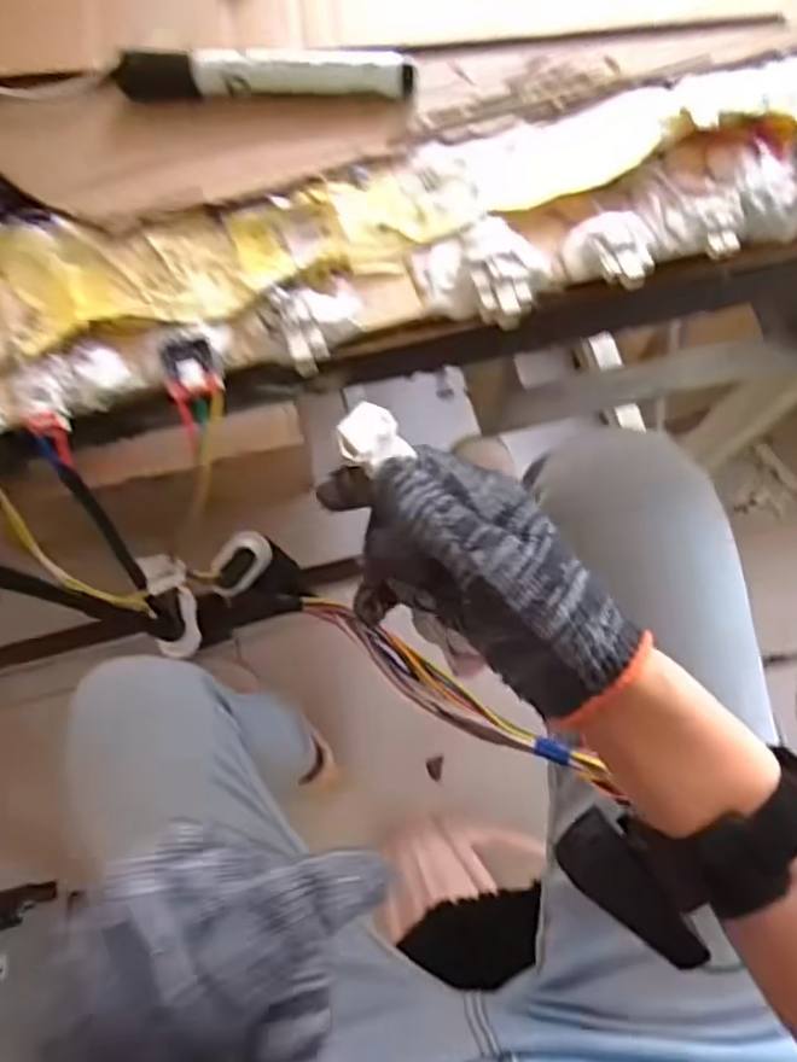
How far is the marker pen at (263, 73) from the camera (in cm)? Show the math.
Edges: (110, 74), (417, 74)
Real span parallel to the image plane ≈ 13.8 cm
Span in the image = 417 - 110 = 307 px
Focal length ≈ 770 px
Distance = focal length × real span / span in the image = 770 × 13.8 / 307 = 34.6 cm
